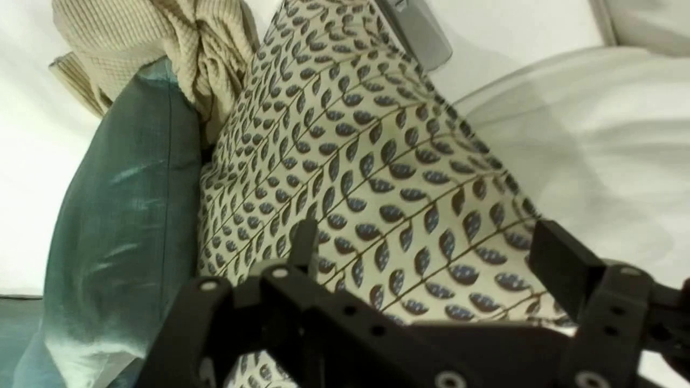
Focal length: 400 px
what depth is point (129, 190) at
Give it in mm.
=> 426 millimeters
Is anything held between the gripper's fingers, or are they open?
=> Open, with nothing clearly held
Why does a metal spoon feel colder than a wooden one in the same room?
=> Metal conducts heat away from your hand faster than wood does.
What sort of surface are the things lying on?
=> A white, cloth-like surface
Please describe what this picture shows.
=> A black gripper is over a cushion with a leaf pattern, with a shiny blue-green cushion and a bunched beige ribbed cloth to the left and white fabric around them.
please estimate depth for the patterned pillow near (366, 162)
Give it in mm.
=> 308 millimeters
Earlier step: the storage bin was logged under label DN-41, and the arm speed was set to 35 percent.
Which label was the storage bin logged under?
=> The storage bin was logged under label DN-41.
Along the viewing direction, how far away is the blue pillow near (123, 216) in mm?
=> 412 millimeters
